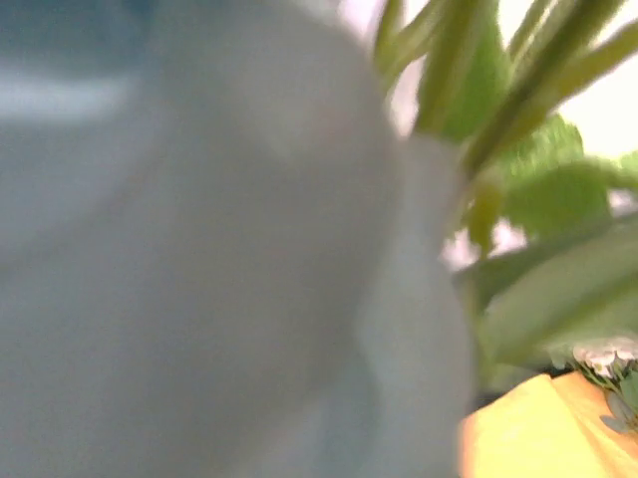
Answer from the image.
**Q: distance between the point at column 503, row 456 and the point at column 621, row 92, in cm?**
Approximately 45.0 cm.

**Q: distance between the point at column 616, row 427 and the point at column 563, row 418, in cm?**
Approximately 9.6 cm.

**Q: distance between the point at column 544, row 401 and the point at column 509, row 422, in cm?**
Approximately 4.9 cm.

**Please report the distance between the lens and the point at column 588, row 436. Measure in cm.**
Close to 43.9 cm.

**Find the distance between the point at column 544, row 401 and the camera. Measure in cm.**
The point at column 544, row 401 sits about 45.8 cm away.

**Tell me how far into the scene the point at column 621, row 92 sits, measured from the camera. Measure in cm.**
Roughly 46.8 cm from the viewpoint.

